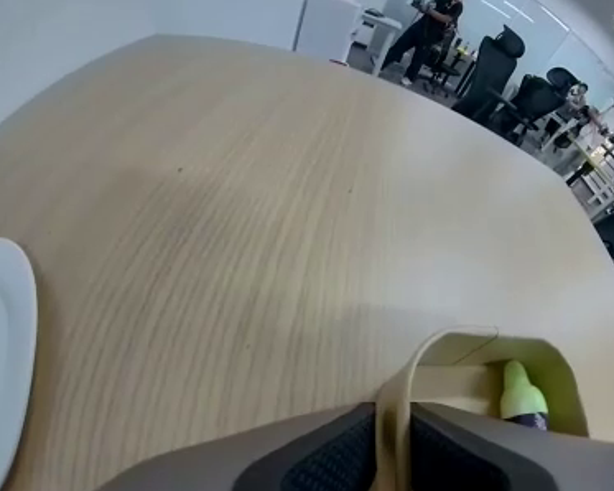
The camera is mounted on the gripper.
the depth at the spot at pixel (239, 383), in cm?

10.8 cm.

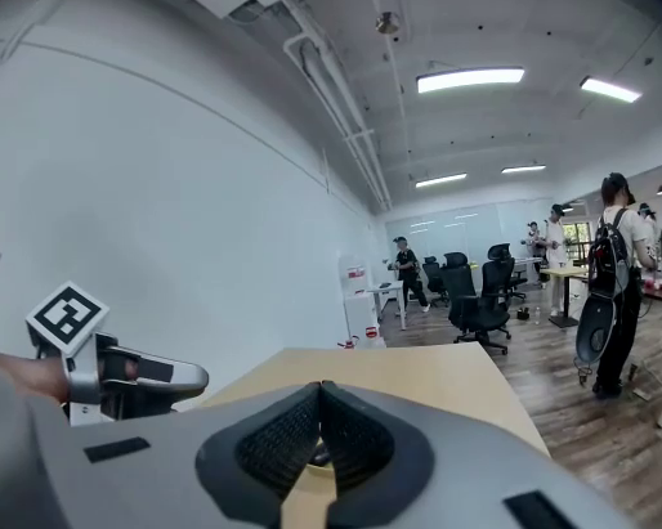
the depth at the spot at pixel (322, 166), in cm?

213.0 cm.

